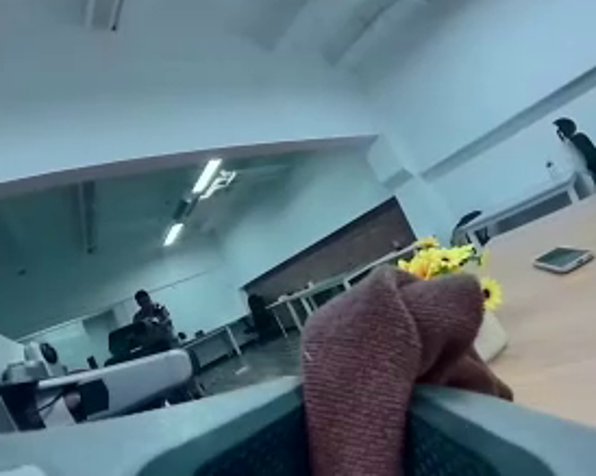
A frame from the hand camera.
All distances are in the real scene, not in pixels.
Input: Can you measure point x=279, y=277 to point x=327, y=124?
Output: approximately 12.1 feet
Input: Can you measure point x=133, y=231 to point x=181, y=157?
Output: approximately 14.7 feet
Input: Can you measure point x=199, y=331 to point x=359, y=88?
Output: approximately 15.9 feet
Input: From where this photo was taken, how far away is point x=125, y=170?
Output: approximately 7.3 feet
